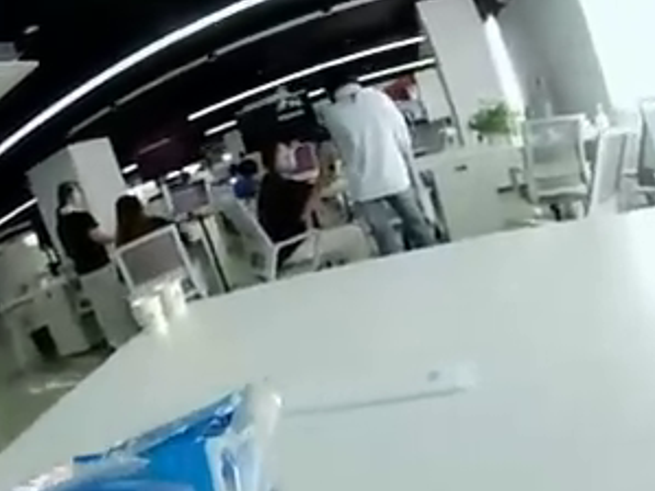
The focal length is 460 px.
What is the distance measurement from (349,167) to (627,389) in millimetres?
2260

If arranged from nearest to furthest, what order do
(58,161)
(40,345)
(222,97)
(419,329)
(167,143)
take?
(419,329), (167,143), (40,345), (58,161), (222,97)

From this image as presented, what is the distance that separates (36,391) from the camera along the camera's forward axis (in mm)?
3153

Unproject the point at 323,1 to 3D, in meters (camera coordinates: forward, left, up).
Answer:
(4.627, -0.077, 2.727)

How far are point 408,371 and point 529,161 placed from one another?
9.133 feet

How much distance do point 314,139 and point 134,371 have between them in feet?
8.94

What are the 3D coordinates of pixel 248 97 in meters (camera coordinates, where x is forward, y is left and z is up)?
(5.534, 0.899, 1.876)

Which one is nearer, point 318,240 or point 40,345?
point 318,240

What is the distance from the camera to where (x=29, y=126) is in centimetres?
398.5

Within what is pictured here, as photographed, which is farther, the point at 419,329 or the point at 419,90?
the point at 419,90

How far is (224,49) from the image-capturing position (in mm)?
4904

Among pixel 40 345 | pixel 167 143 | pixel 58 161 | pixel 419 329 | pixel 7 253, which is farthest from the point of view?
pixel 58 161

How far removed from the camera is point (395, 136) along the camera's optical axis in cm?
251.5

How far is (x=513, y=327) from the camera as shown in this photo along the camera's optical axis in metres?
0.57

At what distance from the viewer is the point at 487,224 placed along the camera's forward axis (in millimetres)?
3056

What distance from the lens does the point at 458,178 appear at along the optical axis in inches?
118.78

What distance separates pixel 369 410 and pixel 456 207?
2745mm

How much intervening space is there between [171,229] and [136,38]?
2229 mm

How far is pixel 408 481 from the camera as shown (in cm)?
34.9

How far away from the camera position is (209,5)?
12.004ft

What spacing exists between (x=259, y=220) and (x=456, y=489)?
2.61 m

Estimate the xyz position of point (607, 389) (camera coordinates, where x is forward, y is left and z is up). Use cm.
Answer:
(38.6, -28.7, -12.0)
